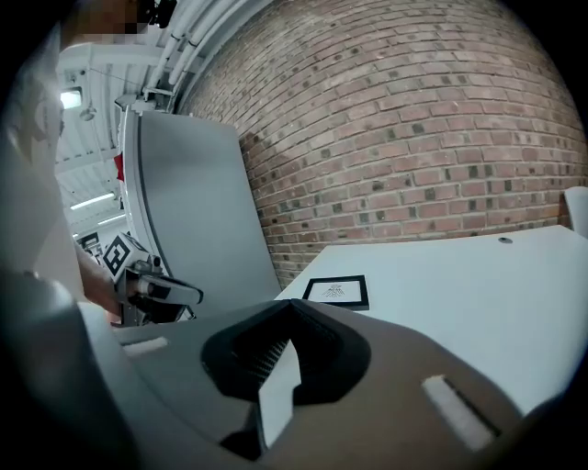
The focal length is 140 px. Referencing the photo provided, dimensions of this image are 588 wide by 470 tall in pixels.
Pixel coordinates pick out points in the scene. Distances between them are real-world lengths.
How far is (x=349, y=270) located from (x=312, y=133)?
1.835 feet

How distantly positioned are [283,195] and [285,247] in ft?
0.968

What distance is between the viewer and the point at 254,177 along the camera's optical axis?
76.9 cm

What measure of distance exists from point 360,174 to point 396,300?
1.451ft

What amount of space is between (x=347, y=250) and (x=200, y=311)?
0.639 metres

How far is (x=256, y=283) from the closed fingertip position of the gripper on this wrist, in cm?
65.2

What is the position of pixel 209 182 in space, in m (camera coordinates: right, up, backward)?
(-0.363, 0.221, -0.529)

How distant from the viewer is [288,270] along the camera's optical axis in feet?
2.797

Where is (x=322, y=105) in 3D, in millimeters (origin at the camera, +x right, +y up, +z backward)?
(118, 534, -450)

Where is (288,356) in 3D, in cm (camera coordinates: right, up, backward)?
(-0.8, -21.6, -19.5)

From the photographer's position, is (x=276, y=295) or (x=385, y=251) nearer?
(x=385, y=251)

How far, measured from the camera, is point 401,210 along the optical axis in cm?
43.9

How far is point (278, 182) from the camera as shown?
68.9 centimetres

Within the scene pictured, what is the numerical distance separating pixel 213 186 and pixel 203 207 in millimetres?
106

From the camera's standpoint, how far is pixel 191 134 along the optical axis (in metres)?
0.447

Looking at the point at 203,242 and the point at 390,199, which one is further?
the point at 203,242

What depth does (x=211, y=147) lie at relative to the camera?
1.747 feet

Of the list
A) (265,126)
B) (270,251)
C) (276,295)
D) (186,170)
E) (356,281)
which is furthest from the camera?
(270,251)

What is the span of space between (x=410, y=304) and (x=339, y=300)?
149 millimetres

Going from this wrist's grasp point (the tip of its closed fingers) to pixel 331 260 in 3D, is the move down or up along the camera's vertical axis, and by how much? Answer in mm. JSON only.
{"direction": "down", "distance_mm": 49}

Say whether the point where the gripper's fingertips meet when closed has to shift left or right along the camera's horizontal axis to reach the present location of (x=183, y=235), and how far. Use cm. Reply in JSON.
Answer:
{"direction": "left", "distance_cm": 39.9}

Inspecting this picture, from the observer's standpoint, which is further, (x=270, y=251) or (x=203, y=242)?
(x=270, y=251)

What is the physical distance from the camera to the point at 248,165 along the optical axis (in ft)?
2.501

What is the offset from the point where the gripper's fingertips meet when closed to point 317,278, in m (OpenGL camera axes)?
(0.075, -0.078, -0.278)

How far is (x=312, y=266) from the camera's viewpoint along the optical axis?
1.609 feet

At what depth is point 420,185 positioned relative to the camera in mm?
375

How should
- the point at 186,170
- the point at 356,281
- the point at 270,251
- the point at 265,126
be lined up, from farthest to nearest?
the point at 270,251 > the point at 265,126 > the point at 186,170 > the point at 356,281
